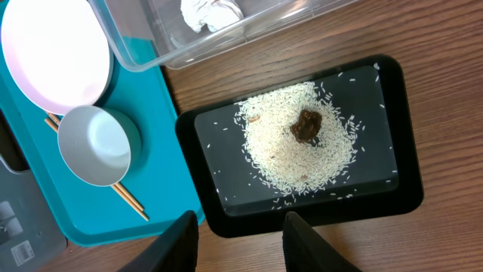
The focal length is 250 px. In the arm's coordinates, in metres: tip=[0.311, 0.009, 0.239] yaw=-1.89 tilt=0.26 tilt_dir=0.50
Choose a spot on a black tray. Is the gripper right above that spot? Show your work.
Black tray: pixel (238, 204)
Where the gripper would land: (275, 116)
Error right in the image ≈ -0.051 m
Error up in the image ≈ -0.137 m
Image right, in the arm's axes = (cos(yaw), sin(yaw)) = (cos(-1.89), sin(-1.89)) = (-0.314, -0.949)
Image up, in the arm's axes = (-sin(yaw), cos(yaw)) = (0.949, -0.314)
Move = error right · image right + error up · image up = -0.051 · (-0.314, -0.949) + (-0.137) · (0.949, -0.314) = (-0.114, 0.091) m
Goal = tip + move = (0.311, 0.009) + (-0.114, 0.091) = (0.197, 0.100) m
Distance to move = √((-0.114)² + 0.091²) = 0.146 m
Lined up (within 0.02 m)? 0.146 ≥ 0.02, so no
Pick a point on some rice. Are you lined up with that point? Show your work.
Rice: pixel (315, 162)
Where the gripper would land: (275, 116)
Error right in the image ≈ 0.056 m
Error up in the image ≈ -0.061 m
Image right, in the arm's axes = (cos(yaw), sin(yaw)) = (cos(-1.89), sin(-1.89)) = (-0.314, -0.949)
Image up, in the arm's axes = (-sin(yaw), cos(yaw)) = (0.949, -0.314)
Move = error right · image right + error up · image up = 0.056 · (-0.314, -0.949) + (-0.061) · (0.949, -0.314) = (-0.075, -0.034) m
Goal = tip + move = (0.311, 0.009) + (-0.075, -0.034) = (0.236, -0.025) m
Distance to move = √((-0.075)² + (-0.034)²) = 0.082 m
Lined up (within 0.02 m)? 0.082 ≥ 0.02, so no
